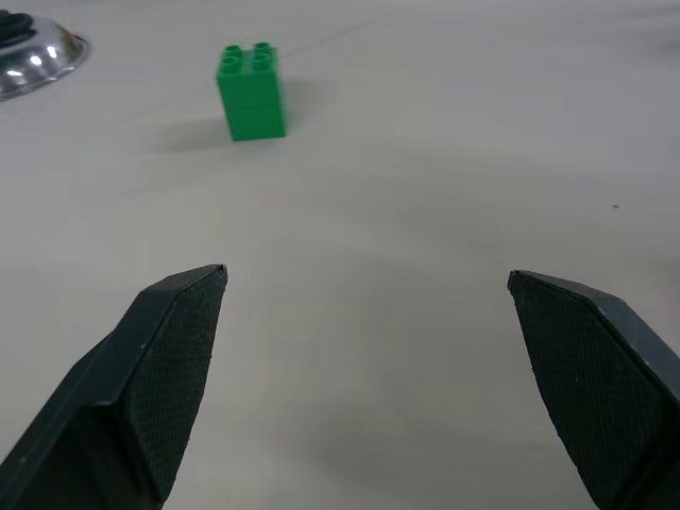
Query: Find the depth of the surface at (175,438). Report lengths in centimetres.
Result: 7.1
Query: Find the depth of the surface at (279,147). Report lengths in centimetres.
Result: 23.4
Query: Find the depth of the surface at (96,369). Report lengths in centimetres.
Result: 6.0
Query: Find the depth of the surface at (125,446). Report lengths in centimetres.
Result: 6.0
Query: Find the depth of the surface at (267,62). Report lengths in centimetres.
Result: 22.8
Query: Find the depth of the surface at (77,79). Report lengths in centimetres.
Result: 33.6
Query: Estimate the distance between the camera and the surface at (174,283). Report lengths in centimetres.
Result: 8.1
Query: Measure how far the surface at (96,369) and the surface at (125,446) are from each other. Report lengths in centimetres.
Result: 1.2
